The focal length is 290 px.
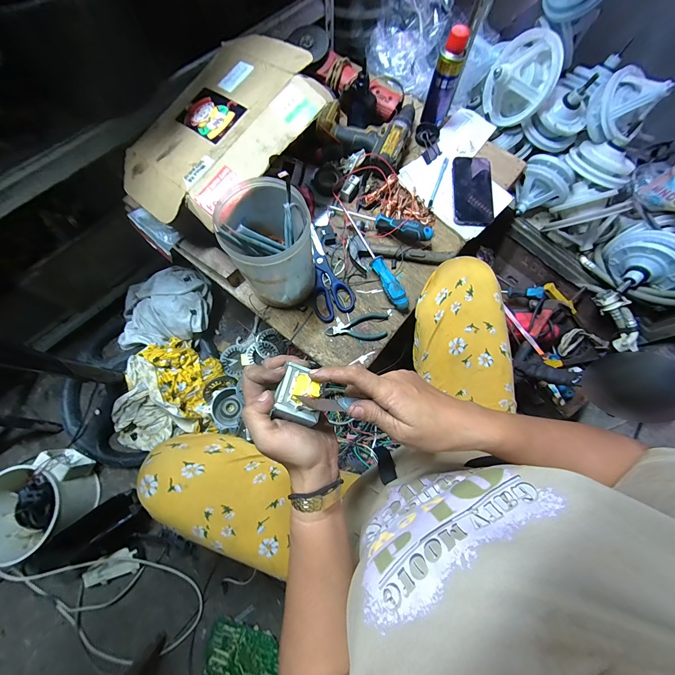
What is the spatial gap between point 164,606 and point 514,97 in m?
1.456

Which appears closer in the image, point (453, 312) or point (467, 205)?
point (453, 312)

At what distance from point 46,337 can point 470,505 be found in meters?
1.057

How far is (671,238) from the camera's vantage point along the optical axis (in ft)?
1.921

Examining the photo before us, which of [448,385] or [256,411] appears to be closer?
[256,411]

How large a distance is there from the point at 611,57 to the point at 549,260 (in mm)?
474

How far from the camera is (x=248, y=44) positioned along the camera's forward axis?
0.524 meters

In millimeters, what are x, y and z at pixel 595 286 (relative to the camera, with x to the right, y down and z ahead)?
(632, -124, 716)

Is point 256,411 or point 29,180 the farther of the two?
point 29,180

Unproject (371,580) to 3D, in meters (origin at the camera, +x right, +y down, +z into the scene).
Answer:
(0.027, 0.195, 0.235)

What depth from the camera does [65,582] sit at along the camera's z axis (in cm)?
70.8

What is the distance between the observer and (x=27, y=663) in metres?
0.658

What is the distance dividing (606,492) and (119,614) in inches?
39.58

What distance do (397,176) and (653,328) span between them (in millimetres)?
712

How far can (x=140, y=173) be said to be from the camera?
513 mm

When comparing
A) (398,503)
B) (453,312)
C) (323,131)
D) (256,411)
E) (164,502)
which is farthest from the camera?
(323,131)

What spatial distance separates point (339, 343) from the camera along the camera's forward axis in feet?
1.790

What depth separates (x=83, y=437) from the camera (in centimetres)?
76.0

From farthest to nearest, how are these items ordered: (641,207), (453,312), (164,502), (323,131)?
(641,207) → (323,131) → (453,312) → (164,502)

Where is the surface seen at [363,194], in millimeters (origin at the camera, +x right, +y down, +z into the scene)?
(54, -299, 613)

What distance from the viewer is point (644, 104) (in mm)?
630

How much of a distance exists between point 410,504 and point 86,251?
0.896 metres

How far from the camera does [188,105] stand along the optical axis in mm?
519
